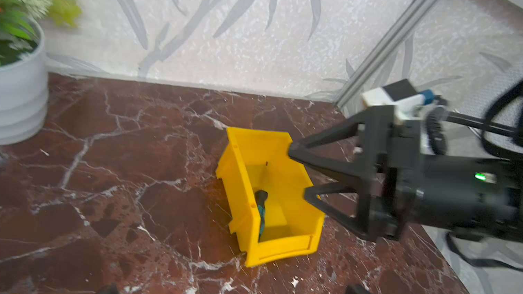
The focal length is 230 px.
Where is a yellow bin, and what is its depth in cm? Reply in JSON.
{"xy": [256, 166], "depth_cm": 43.0}
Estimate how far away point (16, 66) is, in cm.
22.5
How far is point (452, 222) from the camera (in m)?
0.178
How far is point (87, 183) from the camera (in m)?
0.304
